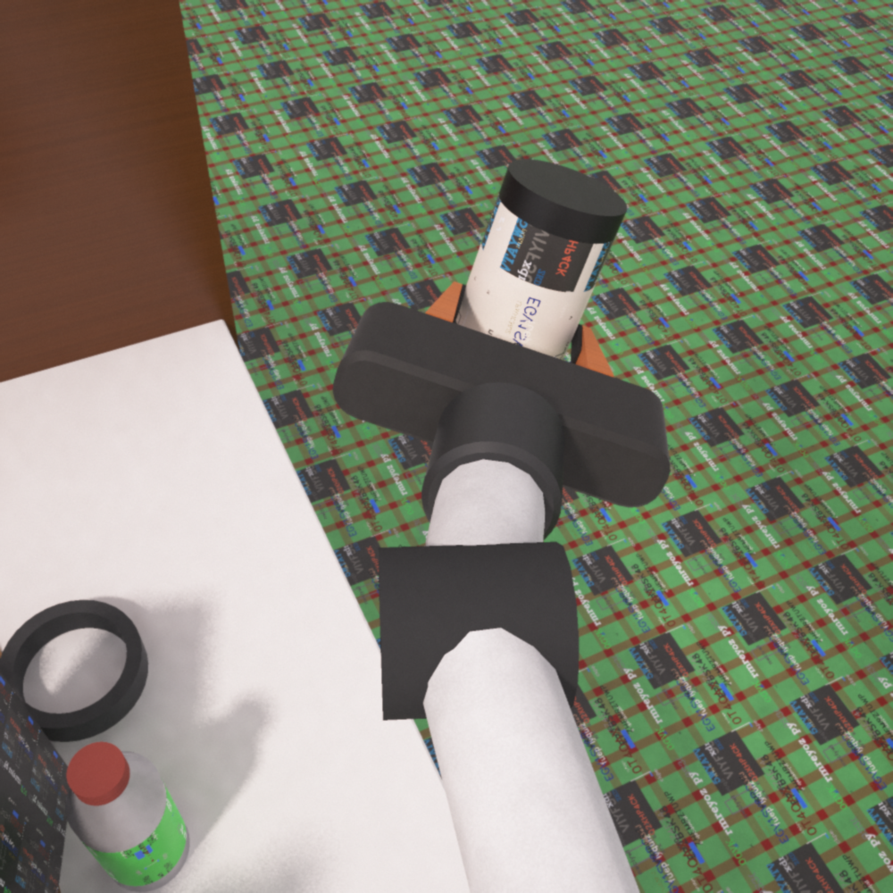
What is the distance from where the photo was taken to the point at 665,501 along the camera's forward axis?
1.923m

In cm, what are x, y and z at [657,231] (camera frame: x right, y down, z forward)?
(51.8, -52.7, 242.4)

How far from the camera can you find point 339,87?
108.14 inches

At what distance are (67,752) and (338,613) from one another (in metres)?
0.208

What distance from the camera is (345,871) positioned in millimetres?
632

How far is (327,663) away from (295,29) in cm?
262.7

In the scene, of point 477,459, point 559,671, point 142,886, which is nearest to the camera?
point 559,671

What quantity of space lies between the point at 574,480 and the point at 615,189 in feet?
7.283

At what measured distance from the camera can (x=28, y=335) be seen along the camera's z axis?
2.774ft

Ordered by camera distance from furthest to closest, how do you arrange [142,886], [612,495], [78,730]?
[78,730] > [142,886] > [612,495]

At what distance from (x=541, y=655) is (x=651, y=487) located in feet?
0.503

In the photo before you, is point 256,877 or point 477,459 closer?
point 477,459

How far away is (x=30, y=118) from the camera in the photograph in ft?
2.320

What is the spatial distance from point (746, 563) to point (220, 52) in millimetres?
2061

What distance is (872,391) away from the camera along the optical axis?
2.127 m

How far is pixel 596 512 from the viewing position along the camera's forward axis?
190.0cm

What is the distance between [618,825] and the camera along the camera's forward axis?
153.6cm

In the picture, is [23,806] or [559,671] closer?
[559,671]

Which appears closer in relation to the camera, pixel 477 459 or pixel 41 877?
pixel 477 459

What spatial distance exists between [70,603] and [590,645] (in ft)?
3.818

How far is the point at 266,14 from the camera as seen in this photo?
2.965 metres

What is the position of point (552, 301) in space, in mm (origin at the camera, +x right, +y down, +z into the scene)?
(53, -73, 498)

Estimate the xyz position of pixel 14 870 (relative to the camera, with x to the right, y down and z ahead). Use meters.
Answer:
(-0.237, 0.233, 0.542)
